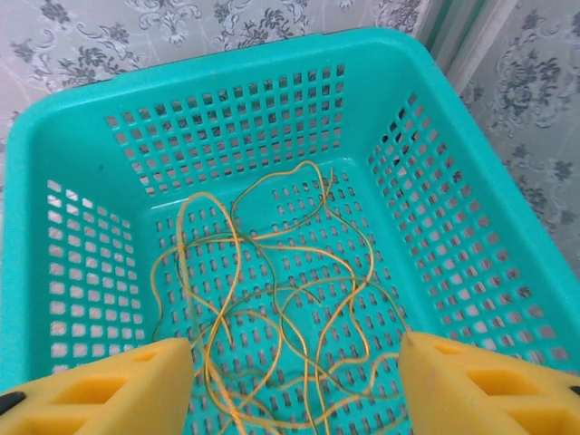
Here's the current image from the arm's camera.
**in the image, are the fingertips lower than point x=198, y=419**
No.

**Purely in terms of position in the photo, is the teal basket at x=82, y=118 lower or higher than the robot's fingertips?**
In the photo, the teal basket at x=82, y=118 appears higher than the robot's fingertips.

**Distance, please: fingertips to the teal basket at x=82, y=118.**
It's 8.1 in.

